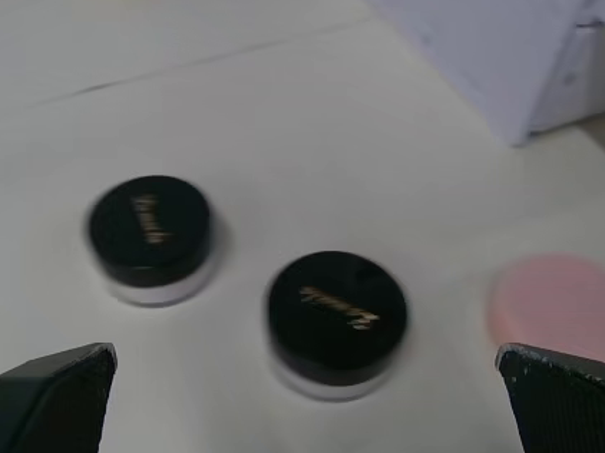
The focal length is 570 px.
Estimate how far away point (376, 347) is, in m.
0.19
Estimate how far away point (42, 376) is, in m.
0.07
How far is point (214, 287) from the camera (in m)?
0.23
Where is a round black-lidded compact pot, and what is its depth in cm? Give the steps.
Location: (339, 318)
Endpoints: (338, 253), (338, 399)
Span in the image = 399 - 253 = 146 px
True span ≈ 5.3 cm
Distance from the camera = focal length × true span / span in the image = 570 × 5.3 / 146 = 20.7 cm
